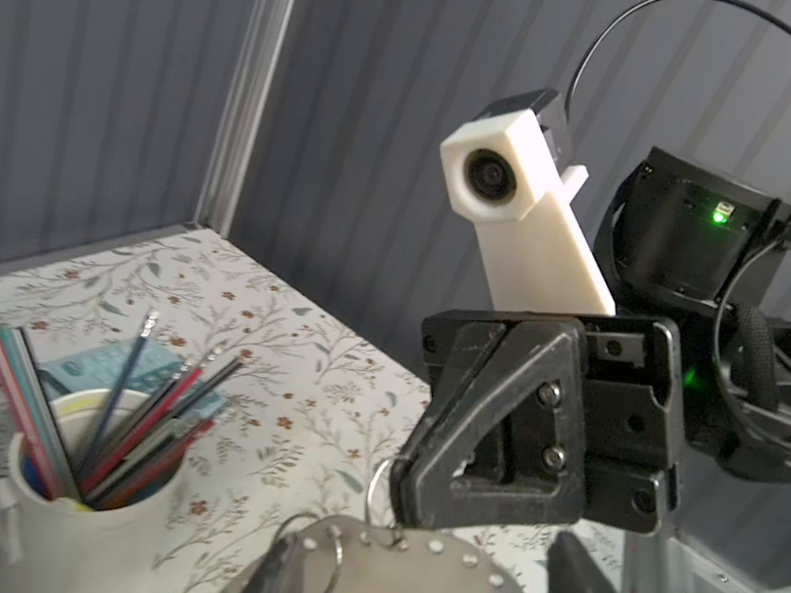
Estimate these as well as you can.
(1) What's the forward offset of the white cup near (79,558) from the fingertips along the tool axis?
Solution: 140 millimeters
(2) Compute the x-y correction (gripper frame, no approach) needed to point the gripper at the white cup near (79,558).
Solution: 193 millimeters left; 188 millimeters down
